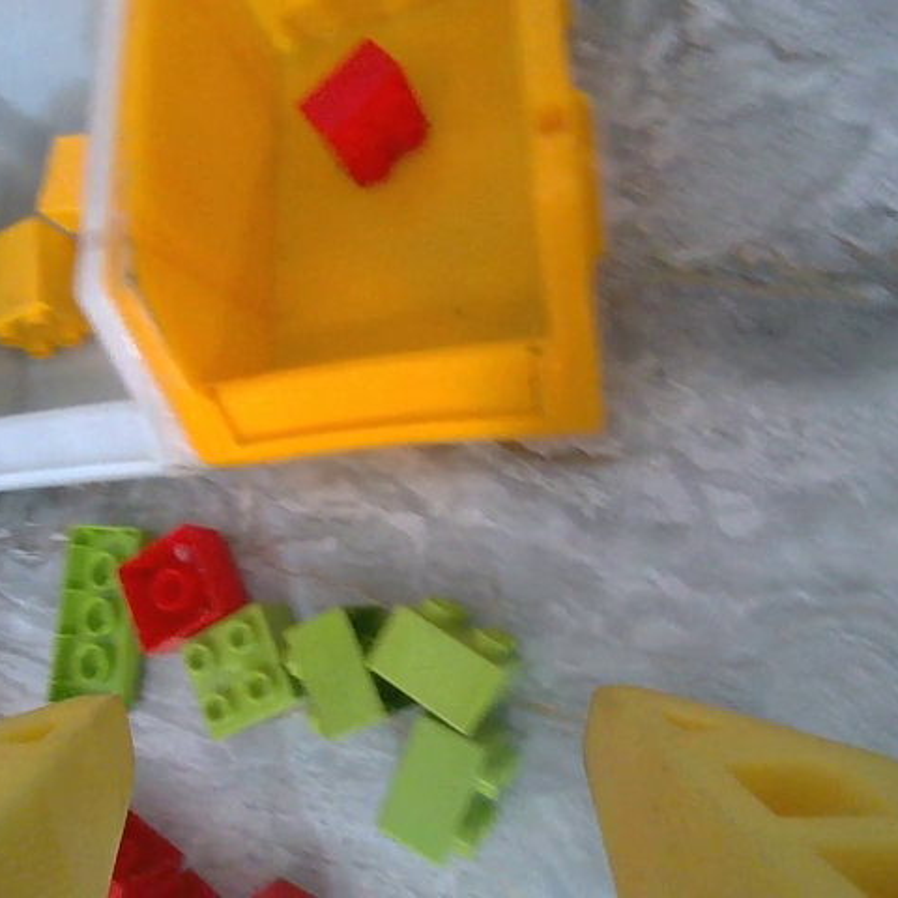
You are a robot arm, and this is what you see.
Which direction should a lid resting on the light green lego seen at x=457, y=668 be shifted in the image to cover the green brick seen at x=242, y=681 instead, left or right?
left
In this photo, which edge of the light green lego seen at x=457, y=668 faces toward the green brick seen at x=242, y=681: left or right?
left
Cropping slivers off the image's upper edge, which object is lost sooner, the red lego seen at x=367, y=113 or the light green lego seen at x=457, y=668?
the red lego
